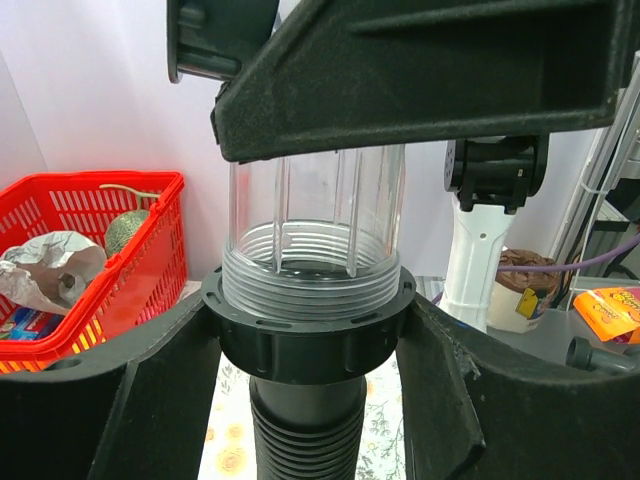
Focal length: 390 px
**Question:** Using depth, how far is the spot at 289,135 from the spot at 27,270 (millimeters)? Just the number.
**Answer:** 733

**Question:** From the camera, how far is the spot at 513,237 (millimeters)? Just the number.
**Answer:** 761

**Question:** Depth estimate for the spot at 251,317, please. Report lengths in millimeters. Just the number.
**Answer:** 105

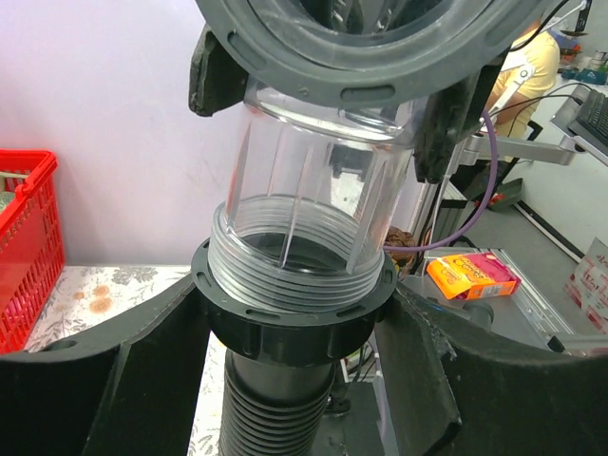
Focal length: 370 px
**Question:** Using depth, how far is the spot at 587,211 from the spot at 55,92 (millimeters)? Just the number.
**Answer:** 2622

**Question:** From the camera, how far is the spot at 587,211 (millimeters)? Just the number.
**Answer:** 2163

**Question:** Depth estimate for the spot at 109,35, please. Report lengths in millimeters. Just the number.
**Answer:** 586

